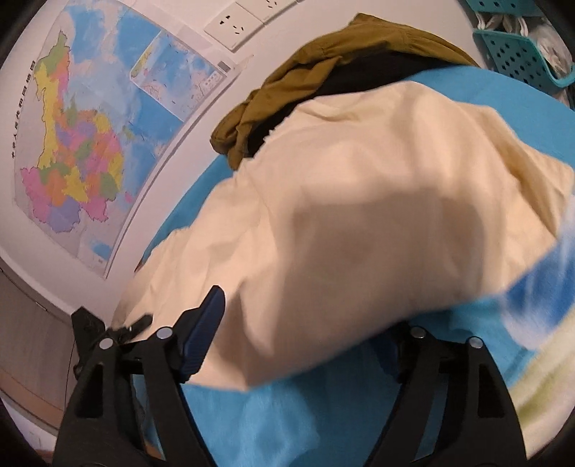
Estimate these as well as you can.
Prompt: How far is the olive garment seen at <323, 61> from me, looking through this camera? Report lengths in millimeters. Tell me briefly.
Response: Measured from the camera, the olive garment seen at <323, 61> is 212 millimeters away.

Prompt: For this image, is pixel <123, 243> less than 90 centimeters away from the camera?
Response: Yes

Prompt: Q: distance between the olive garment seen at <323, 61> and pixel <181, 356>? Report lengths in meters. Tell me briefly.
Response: Going straight from the olive garment seen at <323, 61> to pixel <181, 356> covers 0.307 meters.

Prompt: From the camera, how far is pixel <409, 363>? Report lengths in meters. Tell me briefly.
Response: From the lens, pixel <409, 363> is about 0.061 meters away.

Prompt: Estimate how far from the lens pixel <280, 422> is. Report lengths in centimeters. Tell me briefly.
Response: Along the camera's viewing axis, pixel <280, 422> is 11.3 centimeters out.

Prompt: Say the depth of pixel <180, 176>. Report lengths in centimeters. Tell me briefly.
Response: The distance between the lens and pixel <180, 176> is 48.1 centimeters.

